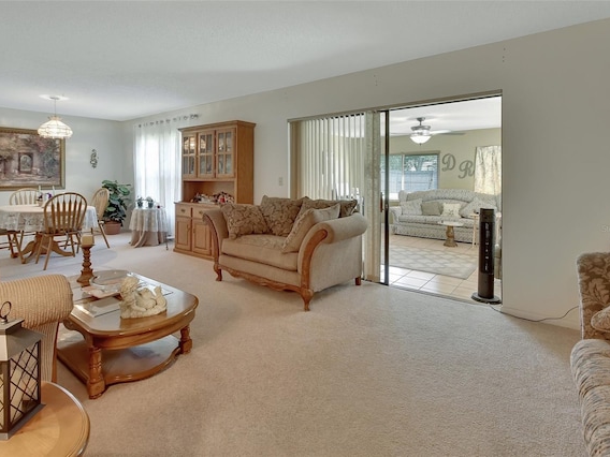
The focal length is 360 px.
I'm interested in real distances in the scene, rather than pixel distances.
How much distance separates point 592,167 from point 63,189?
8063mm

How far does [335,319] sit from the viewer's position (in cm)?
306

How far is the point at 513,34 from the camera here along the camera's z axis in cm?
309

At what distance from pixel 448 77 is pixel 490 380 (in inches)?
108

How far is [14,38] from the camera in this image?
3187 mm

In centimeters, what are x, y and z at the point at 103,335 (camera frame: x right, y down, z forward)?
(-105, 56, 186)

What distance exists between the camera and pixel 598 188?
2.85m

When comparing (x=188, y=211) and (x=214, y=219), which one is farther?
(x=188, y=211)

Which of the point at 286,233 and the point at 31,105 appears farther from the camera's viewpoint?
the point at 31,105

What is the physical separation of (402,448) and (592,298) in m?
1.09

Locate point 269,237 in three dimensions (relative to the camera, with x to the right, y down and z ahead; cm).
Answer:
(-38, 10, 385)

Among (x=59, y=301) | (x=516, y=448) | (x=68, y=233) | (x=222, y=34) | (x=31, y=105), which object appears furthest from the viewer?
(x=31, y=105)

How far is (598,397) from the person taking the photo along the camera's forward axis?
1.20m

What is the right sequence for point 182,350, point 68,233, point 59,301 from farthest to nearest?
point 68,233
point 182,350
point 59,301

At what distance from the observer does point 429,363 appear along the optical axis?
7.66 ft

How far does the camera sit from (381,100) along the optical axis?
3.95m

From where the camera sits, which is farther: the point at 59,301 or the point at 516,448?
the point at 516,448

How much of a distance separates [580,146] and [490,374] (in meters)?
1.98

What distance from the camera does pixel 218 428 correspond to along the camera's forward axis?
169 centimetres

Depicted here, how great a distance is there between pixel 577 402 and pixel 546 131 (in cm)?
211

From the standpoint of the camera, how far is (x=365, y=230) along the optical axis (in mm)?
3803

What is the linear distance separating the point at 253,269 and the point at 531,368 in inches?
95.2

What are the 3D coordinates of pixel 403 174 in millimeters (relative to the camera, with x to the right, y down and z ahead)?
(2452, -1355, 9156)
